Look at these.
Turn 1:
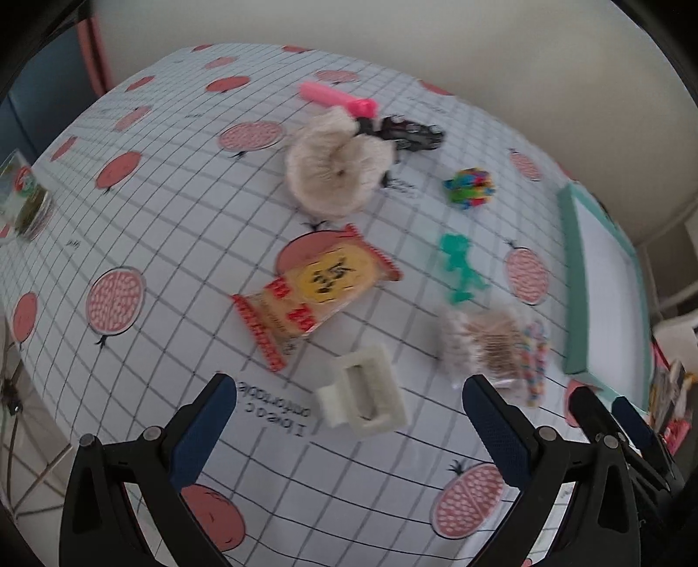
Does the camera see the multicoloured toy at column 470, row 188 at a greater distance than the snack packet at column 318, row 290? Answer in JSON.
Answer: {"result": true}
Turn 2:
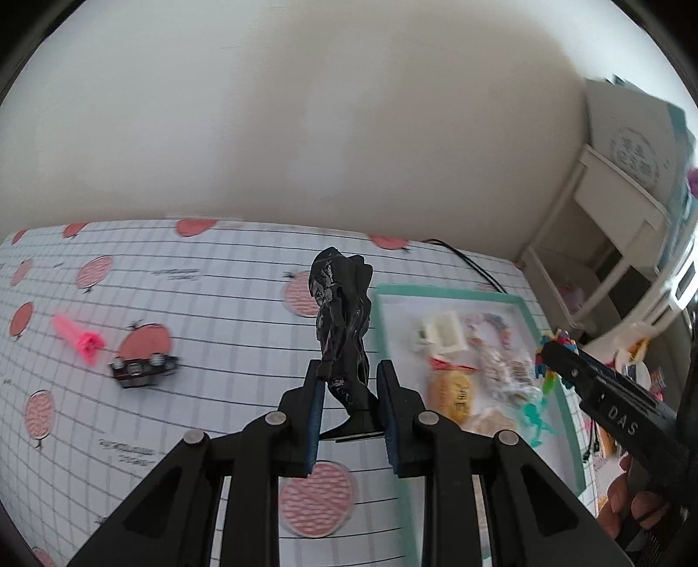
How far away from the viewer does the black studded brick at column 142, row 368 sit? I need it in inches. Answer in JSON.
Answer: {"result_in": 6.3}
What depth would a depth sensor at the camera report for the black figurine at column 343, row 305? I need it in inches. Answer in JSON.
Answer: {"result_in": 4.7}
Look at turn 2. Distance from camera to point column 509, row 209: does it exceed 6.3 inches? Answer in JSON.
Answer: {"result": true}
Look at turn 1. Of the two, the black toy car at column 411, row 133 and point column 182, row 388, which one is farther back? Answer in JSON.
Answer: {"result": "black toy car at column 411, row 133"}
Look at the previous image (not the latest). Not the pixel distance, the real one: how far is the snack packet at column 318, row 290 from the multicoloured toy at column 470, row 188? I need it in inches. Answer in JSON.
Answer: {"result_in": 6.5}
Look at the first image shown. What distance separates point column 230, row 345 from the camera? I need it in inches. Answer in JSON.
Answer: {"result_in": 5.9}
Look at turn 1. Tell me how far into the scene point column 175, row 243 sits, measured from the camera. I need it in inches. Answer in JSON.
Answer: {"result_in": 6.5}
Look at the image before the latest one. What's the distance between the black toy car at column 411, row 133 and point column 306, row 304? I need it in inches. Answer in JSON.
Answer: {"result_in": 6.9}
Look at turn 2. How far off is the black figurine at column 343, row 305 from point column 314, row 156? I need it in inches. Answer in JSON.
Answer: {"result_in": 10.7}
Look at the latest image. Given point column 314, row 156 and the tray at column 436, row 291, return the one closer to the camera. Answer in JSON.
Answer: {"result": "tray at column 436, row 291"}
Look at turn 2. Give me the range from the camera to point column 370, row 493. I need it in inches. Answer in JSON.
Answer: {"result_in": 5.8}
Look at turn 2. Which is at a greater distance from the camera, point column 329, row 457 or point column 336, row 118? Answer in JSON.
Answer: {"result": "point column 336, row 118"}
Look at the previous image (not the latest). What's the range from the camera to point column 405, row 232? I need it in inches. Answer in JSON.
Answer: {"result_in": 7.6}
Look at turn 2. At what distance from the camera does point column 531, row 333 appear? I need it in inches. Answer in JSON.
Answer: {"result_in": 10.1}
